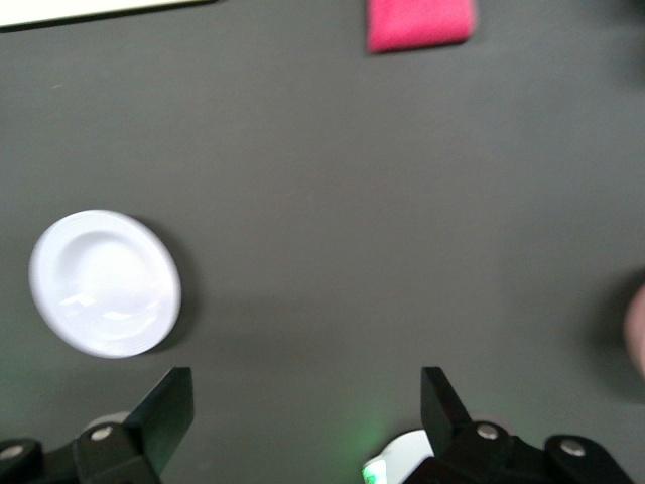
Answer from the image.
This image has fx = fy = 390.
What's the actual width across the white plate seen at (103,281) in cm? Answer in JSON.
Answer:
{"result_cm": 22.3}
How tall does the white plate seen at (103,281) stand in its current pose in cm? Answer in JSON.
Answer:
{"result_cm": 3.4}
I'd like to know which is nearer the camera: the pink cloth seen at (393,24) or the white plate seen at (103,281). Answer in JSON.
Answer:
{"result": "pink cloth"}
